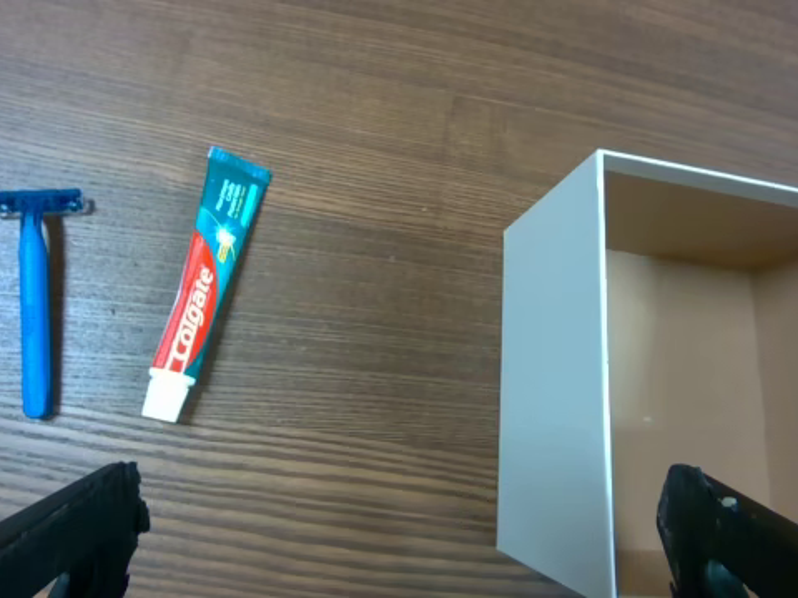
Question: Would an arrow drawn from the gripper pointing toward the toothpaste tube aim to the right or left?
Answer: left

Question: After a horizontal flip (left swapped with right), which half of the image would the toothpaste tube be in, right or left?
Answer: right

